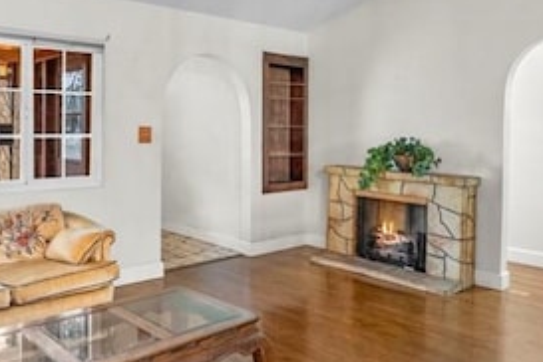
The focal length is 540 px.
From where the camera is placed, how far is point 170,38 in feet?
15.6

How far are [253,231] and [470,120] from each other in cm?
233

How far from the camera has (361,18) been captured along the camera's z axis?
5.69 meters

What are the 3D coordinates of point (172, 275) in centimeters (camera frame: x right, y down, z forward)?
(-95, 85, 495)

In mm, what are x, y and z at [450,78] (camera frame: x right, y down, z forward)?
(1589, -972, 5174)

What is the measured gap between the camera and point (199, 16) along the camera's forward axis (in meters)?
4.97

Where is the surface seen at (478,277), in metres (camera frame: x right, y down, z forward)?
(1.73, 0.80, 5.13)

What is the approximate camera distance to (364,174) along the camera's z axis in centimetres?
535

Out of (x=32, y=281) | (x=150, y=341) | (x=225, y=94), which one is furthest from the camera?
(x=225, y=94)

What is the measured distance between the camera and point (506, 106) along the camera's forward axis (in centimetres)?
493

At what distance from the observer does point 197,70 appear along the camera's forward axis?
6042 mm

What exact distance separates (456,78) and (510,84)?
434mm

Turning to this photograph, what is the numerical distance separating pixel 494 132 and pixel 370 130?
119cm

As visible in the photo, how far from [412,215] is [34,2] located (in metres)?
3.87

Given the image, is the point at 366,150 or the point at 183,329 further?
the point at 366,150

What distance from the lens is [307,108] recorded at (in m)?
6.24

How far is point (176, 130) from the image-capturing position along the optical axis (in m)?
6.74

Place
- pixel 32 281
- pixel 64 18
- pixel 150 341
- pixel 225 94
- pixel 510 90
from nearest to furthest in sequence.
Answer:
pixel 150 341 → pixel 32 281 → pixel 64 18 → pixel 510 90 → pixel 225 94

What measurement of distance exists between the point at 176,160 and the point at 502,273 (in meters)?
3.71

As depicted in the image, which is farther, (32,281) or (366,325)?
(366,325)

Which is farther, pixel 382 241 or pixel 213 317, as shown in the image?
pixel 382 241

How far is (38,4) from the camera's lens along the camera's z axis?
3806 millimetres

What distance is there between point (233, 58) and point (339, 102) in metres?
1.31
